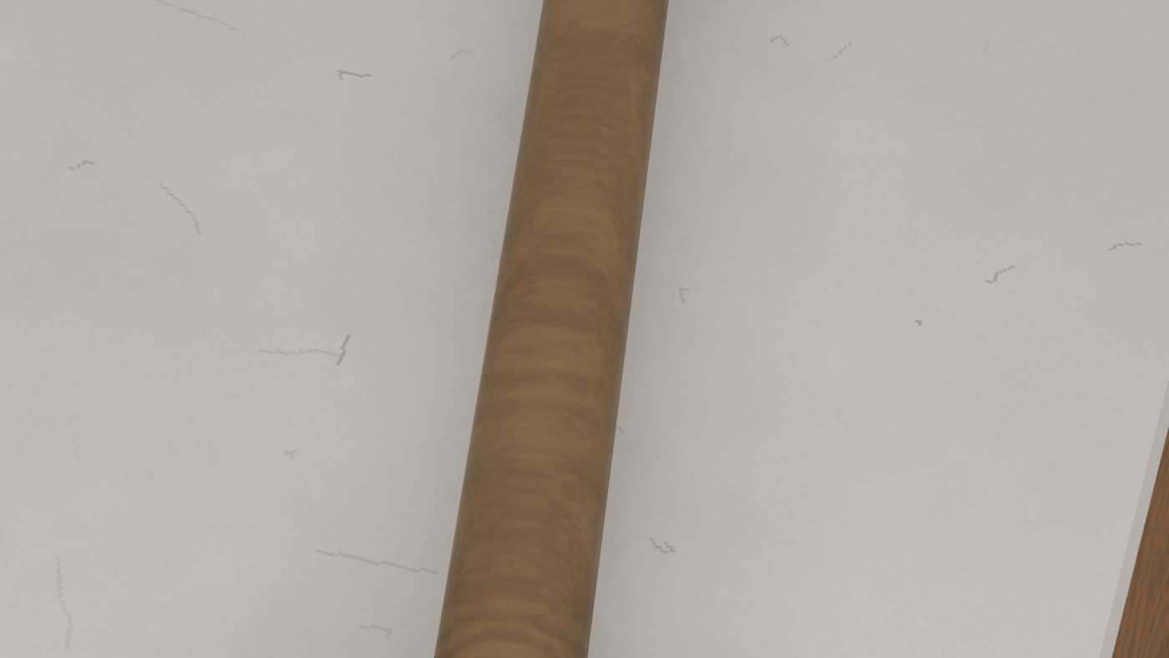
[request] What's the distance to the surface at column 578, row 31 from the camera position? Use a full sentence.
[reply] From the look of it, the surface at column 578, row 31 is 56.6 cm from the camera.
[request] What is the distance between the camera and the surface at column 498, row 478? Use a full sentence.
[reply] Seen from the camera, the surface at column 498, row 478 lies at a depth of 49.3 cm.
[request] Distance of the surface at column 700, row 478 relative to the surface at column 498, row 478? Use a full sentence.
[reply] distance from the surface at column 498, row 478 to the surface at column 700, row 478 is roughly 4.7 cm
